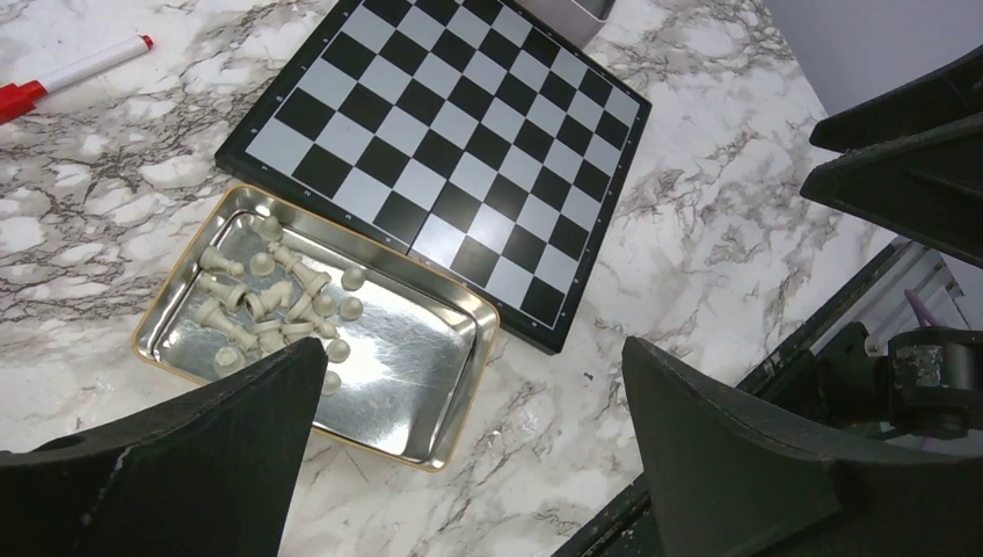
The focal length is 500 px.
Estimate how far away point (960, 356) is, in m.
0.41
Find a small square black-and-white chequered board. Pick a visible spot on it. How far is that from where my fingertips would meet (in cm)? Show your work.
Where the fingertips would meet: at (471, 348), depth ≈ 14.9 cm
Small square black-and-white chequered board: at (442, 128), depth ≈ 40.0 cm
Forward = object depth − fingertip depth = 40.0 − 14.9 = 25.1 cm
Right of the fingertips ≈ -3.6 cm
Down from the fingertips ≈ -14.3 cm
Total distance = √(forward² + right² + down²) = √(25.1² + (-3.6)² + (-14.3)²) = 29.1 cm
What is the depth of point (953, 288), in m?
0.66
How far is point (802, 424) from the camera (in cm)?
8.4
